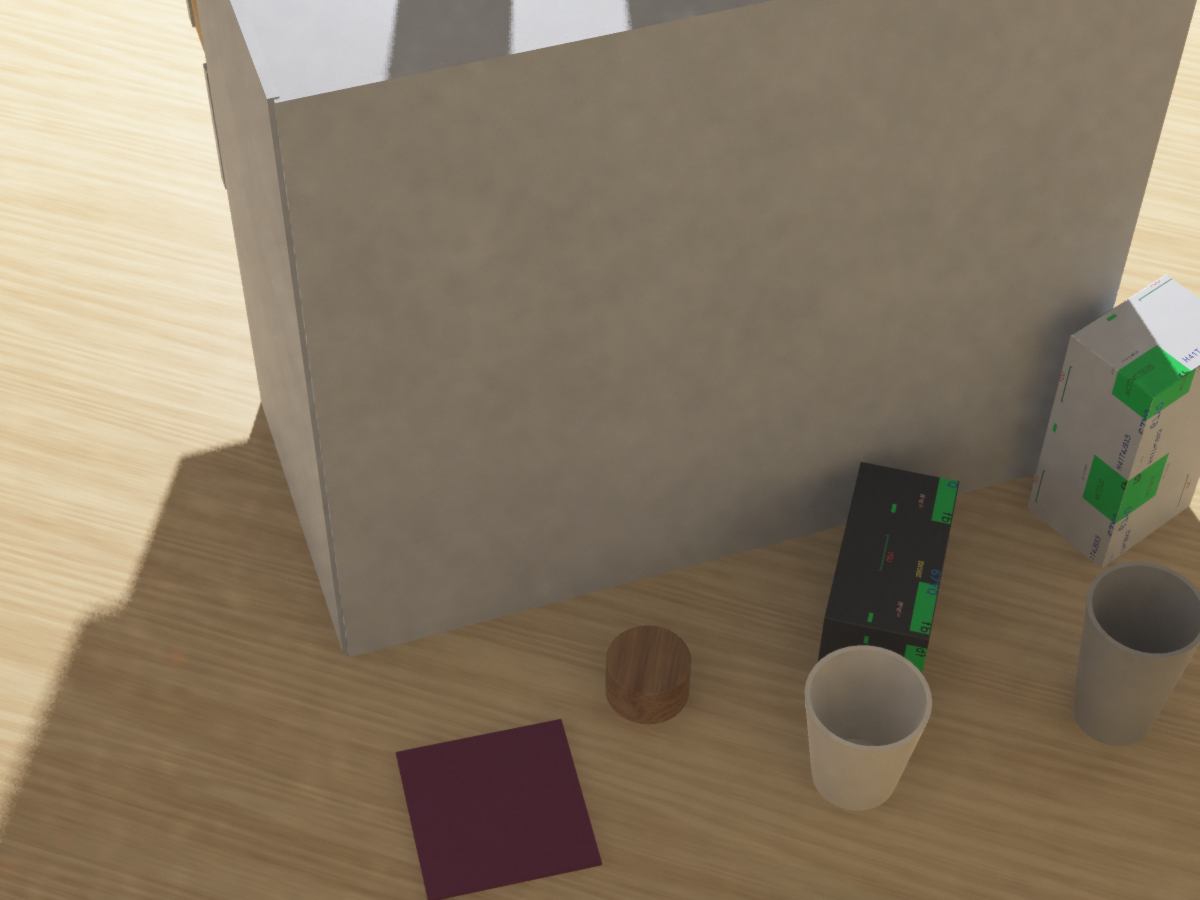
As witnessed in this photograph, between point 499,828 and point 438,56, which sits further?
point 499,828

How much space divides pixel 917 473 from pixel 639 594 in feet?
0.627

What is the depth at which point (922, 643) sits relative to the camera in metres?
1.243

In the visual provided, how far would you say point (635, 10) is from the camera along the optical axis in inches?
40.55

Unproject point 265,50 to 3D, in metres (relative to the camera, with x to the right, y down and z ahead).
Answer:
(-0.159, -0.190, 1.007)

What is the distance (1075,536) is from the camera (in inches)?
53.82

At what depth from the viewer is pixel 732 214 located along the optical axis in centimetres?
113.7

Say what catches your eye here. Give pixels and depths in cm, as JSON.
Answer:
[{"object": "cylinder", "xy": [648, 674], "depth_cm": 126.4}, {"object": "box", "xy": [1124, 424], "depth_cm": 127.3}]

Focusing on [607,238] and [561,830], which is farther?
[561,830]

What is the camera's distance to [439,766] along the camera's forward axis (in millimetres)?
1254

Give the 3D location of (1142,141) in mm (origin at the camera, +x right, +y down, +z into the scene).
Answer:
(309, -176, 1205)

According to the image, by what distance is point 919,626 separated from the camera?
1.245 meters

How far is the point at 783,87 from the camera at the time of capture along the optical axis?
1081 millimetres

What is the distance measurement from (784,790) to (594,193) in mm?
386

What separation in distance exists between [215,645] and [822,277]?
0.441 meters

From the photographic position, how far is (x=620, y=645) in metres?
1.278

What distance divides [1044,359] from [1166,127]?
1.362 ft

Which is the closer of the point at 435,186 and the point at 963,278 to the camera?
the point at 435,186
